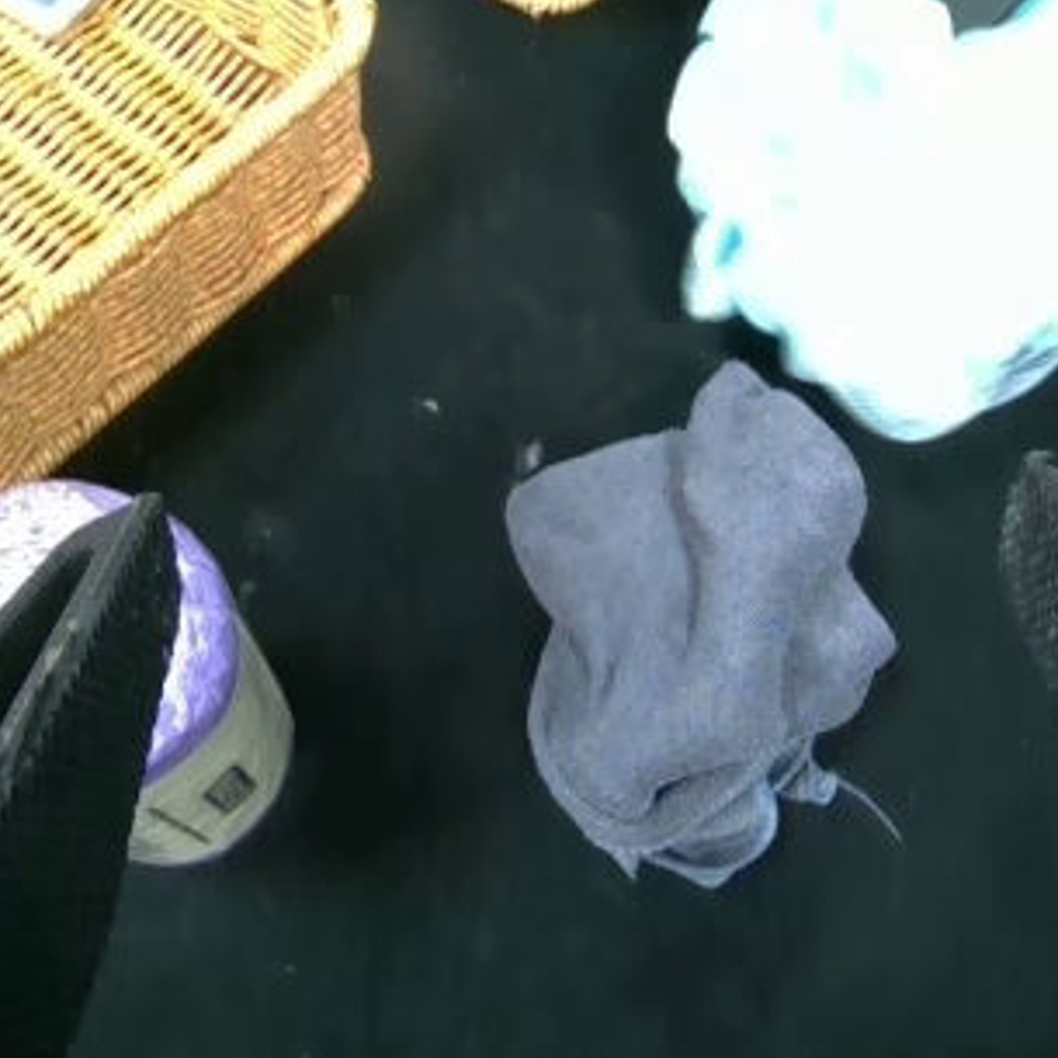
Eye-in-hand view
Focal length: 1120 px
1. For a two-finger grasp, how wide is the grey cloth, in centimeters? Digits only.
9.5
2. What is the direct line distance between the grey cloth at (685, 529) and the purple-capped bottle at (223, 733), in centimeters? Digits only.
12.9
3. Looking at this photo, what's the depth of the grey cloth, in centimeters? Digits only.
28.7
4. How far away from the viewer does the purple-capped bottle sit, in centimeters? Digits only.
22.0
